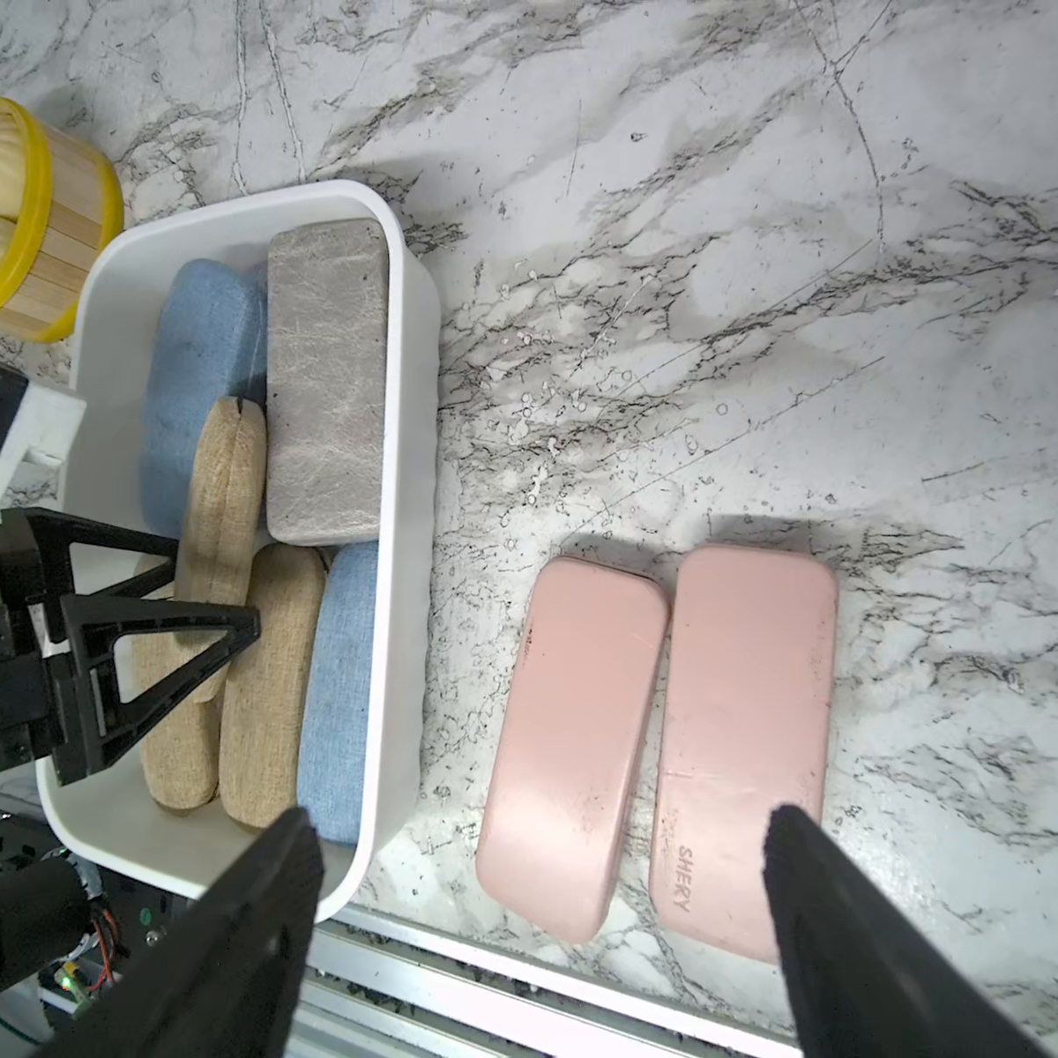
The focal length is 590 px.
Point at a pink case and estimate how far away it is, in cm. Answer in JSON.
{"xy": [584, 677], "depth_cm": 29.0}
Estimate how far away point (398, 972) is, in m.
0.345
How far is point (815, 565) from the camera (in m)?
0.259
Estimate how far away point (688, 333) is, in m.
0.318
